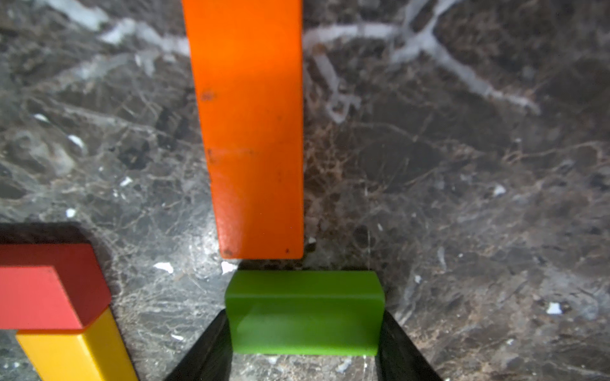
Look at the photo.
<question>I'd like the distance from the camera to the long orange block at (251, 131).</question>
<answer>0.062 m</answer>
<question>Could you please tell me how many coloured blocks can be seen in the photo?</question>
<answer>There are four coloured blocks in view.</answer>
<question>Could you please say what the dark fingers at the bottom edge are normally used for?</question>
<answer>Gripping and holding objects.</answer>
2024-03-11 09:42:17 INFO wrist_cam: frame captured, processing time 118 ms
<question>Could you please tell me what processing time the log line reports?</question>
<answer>The log line reports a processing time of 118 ms.</answer>
<question>What's farther from the viewpoint: the point at (275, 287) or the point at (353, 361)?</question>
<answer>The point at (353, 361)</answer>
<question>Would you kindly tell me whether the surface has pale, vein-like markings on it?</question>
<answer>Yes, the surface has pale, vein-like markings.</answer>
